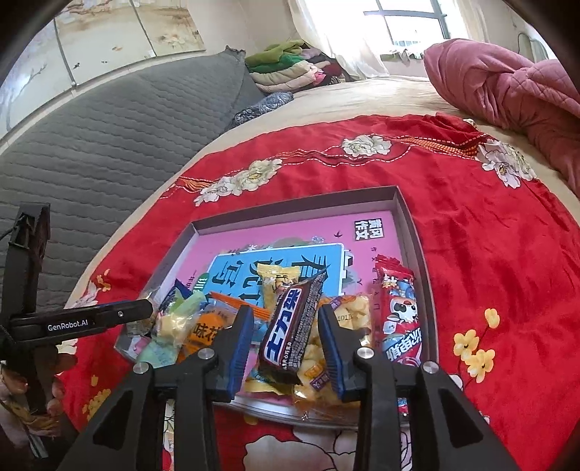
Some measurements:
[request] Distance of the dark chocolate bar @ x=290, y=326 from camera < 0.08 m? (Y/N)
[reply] N
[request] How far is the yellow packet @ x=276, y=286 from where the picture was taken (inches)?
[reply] 7 in
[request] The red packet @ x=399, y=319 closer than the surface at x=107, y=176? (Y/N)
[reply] Y
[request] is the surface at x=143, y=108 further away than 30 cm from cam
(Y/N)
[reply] Y
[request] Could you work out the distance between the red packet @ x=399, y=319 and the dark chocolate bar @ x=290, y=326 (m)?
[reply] 0.07 m
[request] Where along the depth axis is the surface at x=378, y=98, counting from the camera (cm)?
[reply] 65 cm
